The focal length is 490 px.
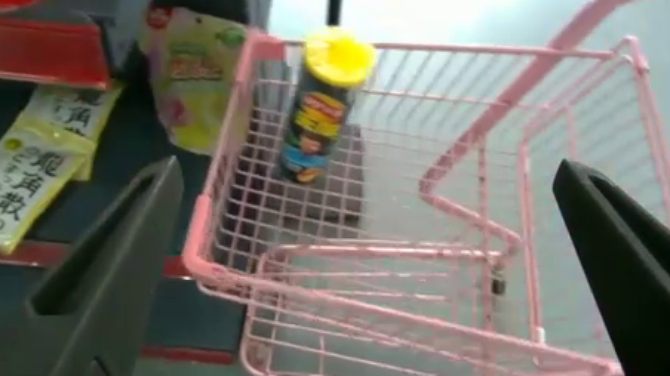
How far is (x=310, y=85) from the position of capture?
0.467m

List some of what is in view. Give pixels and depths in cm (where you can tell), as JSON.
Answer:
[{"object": "small dark yellow-lidded can", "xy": [319, 111], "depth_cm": 49.2}, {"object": "pink wire cart", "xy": [360, 305]}]

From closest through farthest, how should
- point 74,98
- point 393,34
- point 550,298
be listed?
point 74,98, point 550,298, point 393,34

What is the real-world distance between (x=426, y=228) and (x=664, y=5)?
1.350m

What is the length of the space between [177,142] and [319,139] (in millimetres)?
294

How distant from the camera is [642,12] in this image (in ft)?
5.835

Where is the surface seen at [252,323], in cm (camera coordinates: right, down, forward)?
(-17.3, 28.8, 102.5)

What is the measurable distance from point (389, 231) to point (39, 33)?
1.055 m

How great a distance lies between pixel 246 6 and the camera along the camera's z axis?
646 millimetres

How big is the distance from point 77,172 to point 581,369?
0.673 meters

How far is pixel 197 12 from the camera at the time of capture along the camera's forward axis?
644 millimetres

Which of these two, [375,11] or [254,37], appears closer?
[254,37]

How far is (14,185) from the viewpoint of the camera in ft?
2.182

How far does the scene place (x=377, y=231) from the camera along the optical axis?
1283 millimetres

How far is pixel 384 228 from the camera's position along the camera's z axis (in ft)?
4.213

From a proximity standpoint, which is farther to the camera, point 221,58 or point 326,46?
point 221,58

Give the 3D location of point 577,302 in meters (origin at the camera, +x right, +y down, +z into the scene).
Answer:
(0.616, 0.293, 1.238)

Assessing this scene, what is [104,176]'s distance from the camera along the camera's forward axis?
2.323 ft
